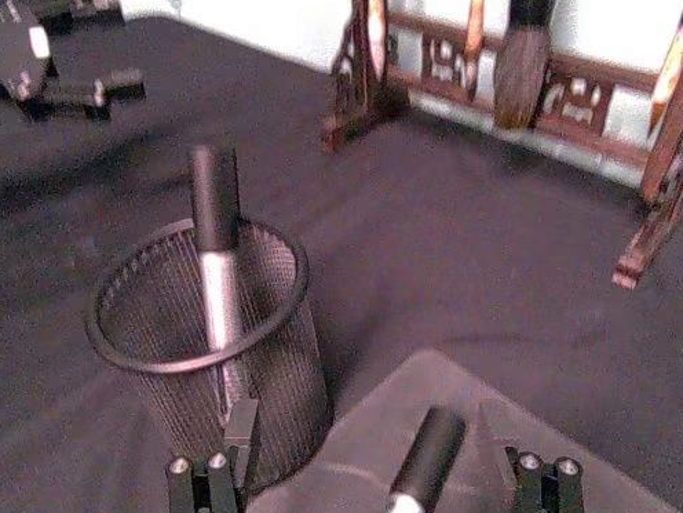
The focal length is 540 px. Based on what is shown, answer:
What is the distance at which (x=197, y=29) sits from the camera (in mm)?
710

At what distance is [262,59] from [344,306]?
39.6cm

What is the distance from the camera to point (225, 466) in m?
0.14

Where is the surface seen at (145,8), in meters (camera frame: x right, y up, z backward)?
(-0.304, 0.383, -0.827)

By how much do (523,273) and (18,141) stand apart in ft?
1.57

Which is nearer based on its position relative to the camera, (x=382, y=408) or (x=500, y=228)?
(x=382, y=408)

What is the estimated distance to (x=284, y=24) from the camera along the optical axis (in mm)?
593

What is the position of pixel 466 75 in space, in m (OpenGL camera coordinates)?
(0.085, 0.124, -0.367)

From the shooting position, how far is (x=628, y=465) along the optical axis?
9.35 inches

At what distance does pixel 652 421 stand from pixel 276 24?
535 mm

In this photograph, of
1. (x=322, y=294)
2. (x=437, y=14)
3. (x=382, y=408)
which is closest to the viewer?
(x=382, y=408)

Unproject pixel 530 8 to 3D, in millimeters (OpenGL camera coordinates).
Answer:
(103, 135, -290)

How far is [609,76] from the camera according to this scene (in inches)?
11.90

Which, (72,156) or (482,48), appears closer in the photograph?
(482,48)

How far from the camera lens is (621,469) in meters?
0.24

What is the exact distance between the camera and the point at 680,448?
240 mm

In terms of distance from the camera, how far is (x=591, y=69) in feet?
1.01

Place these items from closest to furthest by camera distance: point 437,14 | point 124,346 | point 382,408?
point 124,346 → point 382,408 → point 437,14

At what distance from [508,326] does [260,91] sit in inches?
14.55

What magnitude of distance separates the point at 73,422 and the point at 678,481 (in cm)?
28.6

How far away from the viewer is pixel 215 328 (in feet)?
0.77

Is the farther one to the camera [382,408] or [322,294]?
[322,294]

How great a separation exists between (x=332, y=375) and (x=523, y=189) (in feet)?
0.67
